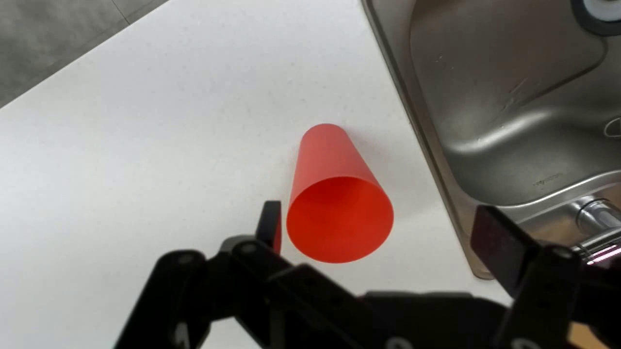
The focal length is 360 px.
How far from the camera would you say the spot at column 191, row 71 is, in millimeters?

Around 375 millimeters

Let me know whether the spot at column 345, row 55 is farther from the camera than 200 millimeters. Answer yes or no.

Yes

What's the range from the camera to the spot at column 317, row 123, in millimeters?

Around 409 millimeters

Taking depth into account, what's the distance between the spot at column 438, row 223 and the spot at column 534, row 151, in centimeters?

Around 26.5 centimeters

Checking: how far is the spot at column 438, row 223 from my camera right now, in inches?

Around 19.2 inches

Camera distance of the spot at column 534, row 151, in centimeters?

Around 61.1 centimeters

